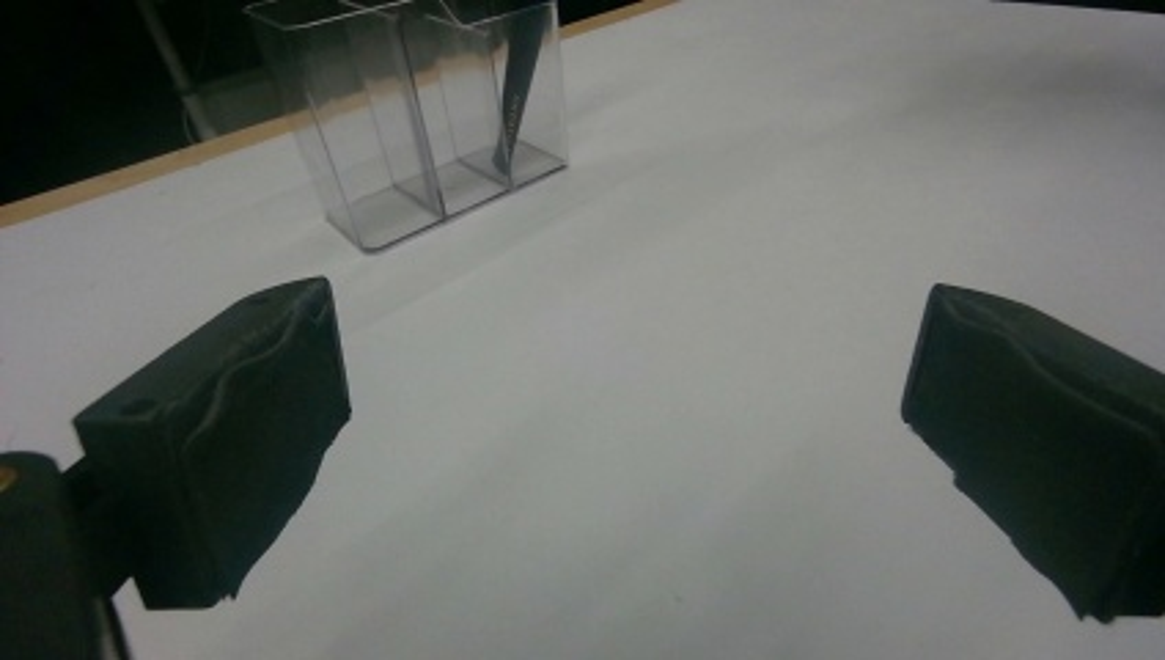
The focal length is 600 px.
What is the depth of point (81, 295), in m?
0.281
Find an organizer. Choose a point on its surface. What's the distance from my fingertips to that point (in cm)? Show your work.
Where the fingertips would meet: at (636, 340), depth ≈ 11.2 cm
Organizer: at (419, 83), depth ≈ 26.0 cm
Forward = object depth - fingertip depth = 26.0 - 11.2 = 14.8 cm
Right of the fingertips ≈ -8.2 cm
Down from the fingertips ≈ -11.0 cm
Total distance = √(forward² + right² + down²) = √(14.8² + (-8.2)² + (-11.0)²) = 20.2 cm
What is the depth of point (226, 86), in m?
1.498
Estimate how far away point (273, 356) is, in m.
0.076
